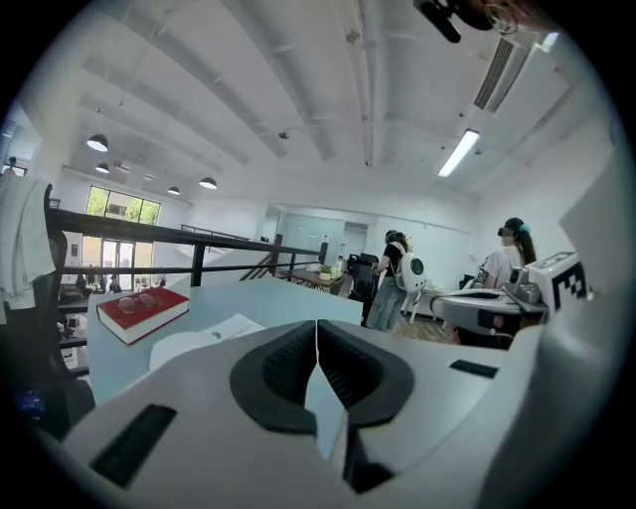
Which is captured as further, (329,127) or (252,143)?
(252,143)

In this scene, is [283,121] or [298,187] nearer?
[283,121]

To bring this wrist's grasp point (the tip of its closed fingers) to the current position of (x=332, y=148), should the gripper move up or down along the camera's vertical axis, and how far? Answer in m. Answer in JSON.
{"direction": "up", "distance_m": 2.665}

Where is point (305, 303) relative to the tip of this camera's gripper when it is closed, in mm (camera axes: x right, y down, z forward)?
(-72, 262, 740)

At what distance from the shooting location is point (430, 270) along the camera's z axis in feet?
9.826

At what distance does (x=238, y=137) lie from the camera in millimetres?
3276

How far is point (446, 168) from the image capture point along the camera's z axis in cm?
200.0

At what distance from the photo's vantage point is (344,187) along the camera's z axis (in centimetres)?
377.8

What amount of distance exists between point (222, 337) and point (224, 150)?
5164 mm

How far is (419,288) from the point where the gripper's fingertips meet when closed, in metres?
1.670

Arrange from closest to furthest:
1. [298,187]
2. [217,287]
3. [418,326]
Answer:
[217,287] → [418,326] → [298,187]

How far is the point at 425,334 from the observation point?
214.3 cm

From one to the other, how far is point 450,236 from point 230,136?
20.596 ft

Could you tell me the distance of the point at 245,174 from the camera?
4.682 metres

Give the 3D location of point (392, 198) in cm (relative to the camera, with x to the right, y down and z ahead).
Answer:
(188.3, -129.6, 339.7)

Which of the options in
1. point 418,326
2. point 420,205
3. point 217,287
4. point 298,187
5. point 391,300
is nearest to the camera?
point 217,287

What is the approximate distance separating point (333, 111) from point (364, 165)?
175.2cm

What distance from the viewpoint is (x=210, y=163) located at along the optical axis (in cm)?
420.1

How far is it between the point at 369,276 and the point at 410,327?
1.583m

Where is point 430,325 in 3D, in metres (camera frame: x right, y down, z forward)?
(2.421, 1.600, 2.523)

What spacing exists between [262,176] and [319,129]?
2531mm

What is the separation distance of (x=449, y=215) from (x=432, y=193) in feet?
2.262

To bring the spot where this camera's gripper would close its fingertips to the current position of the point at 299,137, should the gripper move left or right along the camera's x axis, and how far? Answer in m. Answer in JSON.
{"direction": "left", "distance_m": 0.428}

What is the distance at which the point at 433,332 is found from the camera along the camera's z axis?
7.248 ft

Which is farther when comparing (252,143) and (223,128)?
(252,143)

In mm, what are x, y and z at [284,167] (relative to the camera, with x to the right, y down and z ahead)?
(-1002, -2617, 4333)

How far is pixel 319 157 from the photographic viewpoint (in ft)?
12.629
